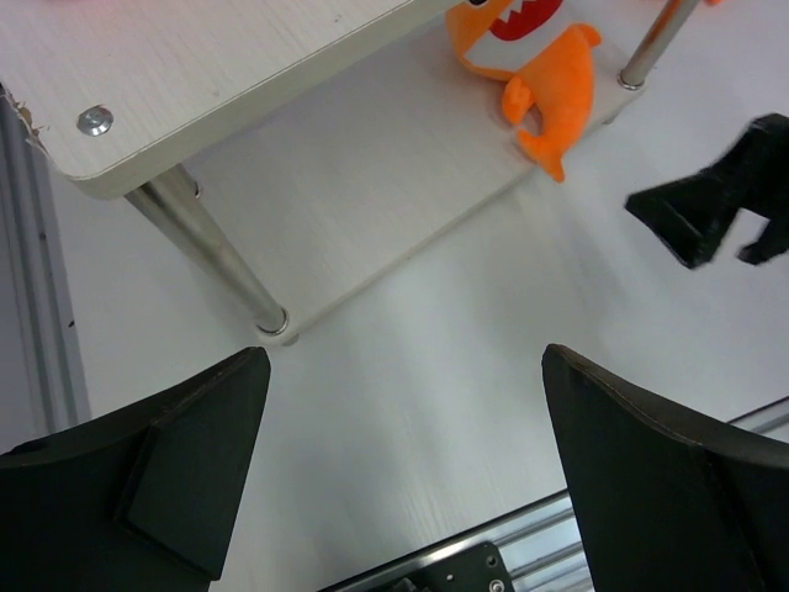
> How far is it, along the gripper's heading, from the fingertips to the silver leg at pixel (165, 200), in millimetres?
76 millimetres ahead.
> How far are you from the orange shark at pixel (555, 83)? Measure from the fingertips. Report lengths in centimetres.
The fingertips are 40.7 centimetres from the orange shark at pixel (555, 83).
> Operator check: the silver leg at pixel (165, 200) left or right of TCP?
It's left for the silver leg at pixel (165, 200).
